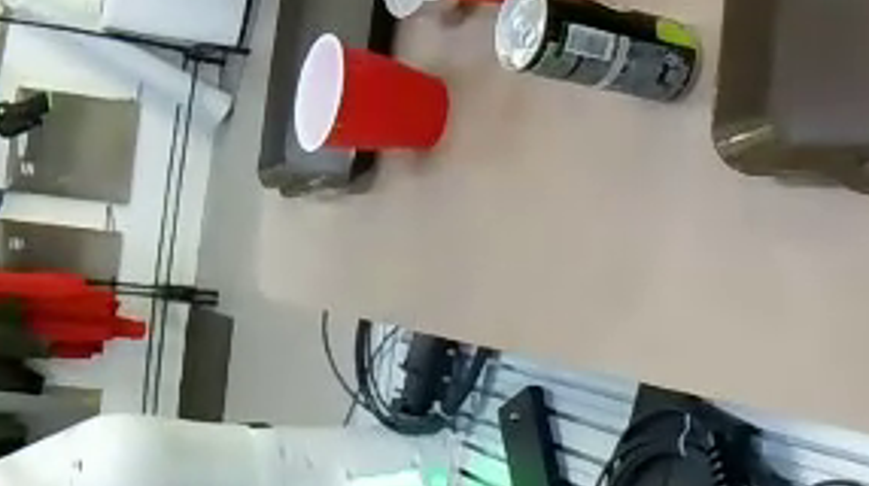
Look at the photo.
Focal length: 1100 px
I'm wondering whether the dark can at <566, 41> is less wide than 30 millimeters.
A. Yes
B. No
B.
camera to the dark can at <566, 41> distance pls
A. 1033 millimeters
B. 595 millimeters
B.
